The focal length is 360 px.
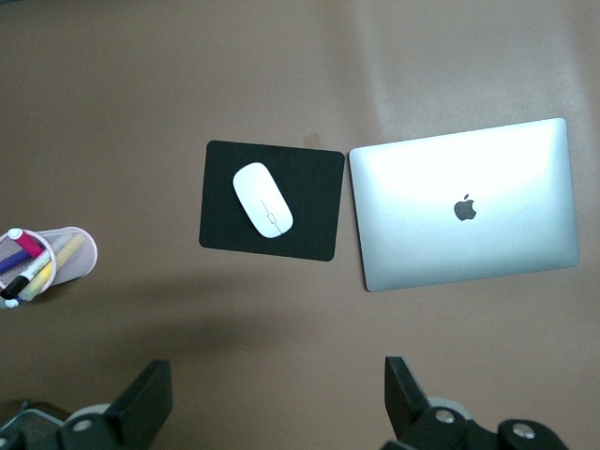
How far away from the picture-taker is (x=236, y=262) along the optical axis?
55.0 centimetres

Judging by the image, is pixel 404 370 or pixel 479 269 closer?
pixel 404 370

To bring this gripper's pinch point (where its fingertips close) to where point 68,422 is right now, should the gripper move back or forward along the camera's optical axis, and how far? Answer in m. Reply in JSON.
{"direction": "back", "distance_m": 0.060}

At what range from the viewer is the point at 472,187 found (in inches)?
20.12

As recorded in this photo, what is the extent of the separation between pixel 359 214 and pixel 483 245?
0.181m

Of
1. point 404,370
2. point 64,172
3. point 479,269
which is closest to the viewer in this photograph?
point 404,370

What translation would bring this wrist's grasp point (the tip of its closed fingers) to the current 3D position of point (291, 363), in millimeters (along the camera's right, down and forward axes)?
(-8, 143, 390)

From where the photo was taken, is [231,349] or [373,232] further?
[231,349]

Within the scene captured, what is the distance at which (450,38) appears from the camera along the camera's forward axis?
50.5cm

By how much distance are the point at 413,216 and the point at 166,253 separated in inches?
14.75

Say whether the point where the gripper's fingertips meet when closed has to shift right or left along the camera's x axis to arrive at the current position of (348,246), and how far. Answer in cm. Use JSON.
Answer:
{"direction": "right", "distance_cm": 7.7}

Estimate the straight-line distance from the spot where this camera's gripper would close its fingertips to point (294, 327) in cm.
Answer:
39.6

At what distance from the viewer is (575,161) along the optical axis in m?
0.504

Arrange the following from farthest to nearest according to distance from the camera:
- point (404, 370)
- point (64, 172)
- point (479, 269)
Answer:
point (64, 172), point (479, 269), point (404, 370)

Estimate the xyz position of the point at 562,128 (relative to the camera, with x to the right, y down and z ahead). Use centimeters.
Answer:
(36.0, -13.9, 49.8)

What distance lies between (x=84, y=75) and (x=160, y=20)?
0.143 meters

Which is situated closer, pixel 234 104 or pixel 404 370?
pixel 404 370

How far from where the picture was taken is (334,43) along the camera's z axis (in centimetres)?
51.7

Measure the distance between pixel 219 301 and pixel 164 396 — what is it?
42.1cm

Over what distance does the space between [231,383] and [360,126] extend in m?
0.438

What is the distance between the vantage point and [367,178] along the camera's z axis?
521 millimetres

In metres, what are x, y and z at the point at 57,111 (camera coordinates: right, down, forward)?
(-0.377, -0.182, 0.554)

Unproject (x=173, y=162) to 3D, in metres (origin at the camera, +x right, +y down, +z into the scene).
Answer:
(-0.194, -0.100, 0.546)

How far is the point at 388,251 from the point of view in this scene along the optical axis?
526 mm

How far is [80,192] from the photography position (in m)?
0.560

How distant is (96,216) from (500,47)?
2.109ft

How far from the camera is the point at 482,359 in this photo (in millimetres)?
533
